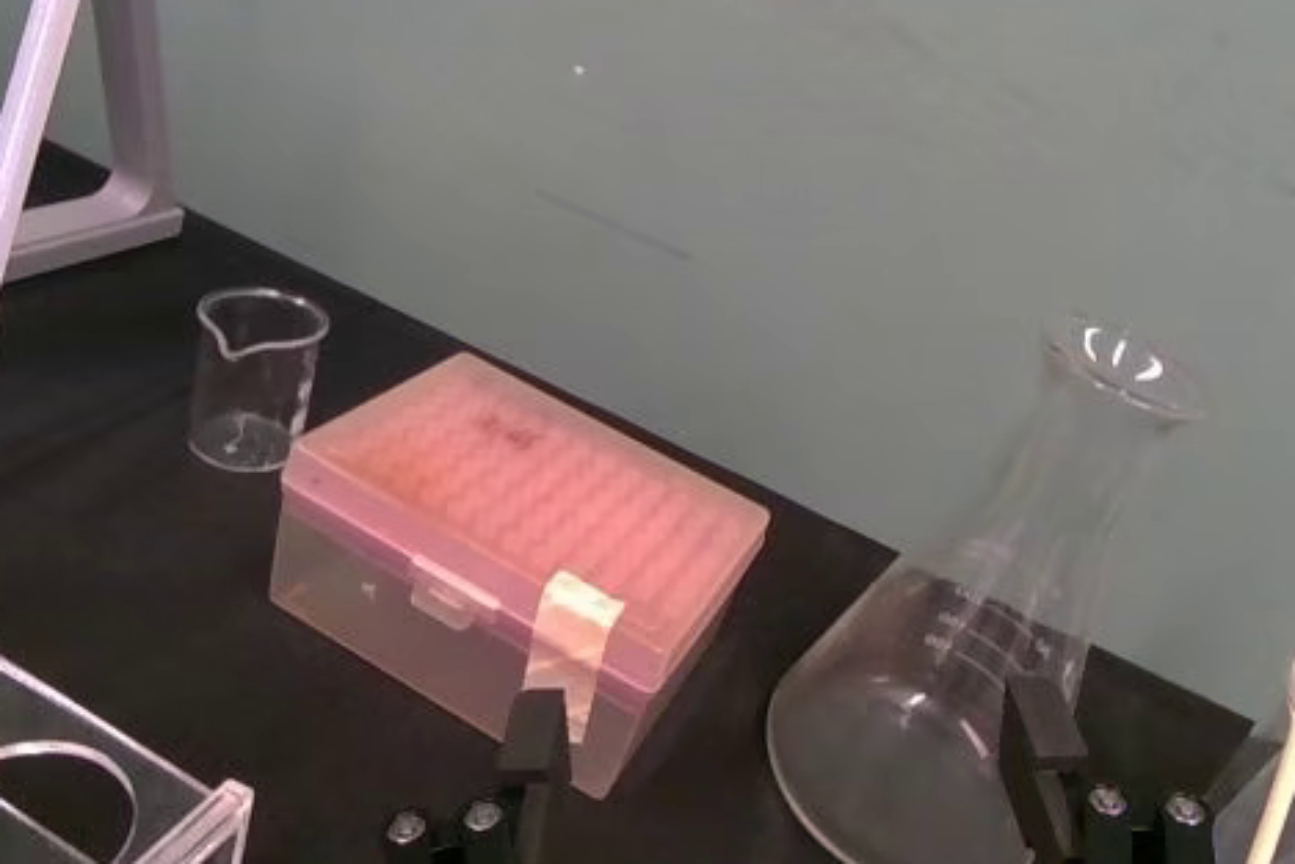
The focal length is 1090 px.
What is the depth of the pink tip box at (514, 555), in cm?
28.7
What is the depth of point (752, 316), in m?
0.705
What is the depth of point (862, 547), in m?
0.423
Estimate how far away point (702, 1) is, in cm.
65.0
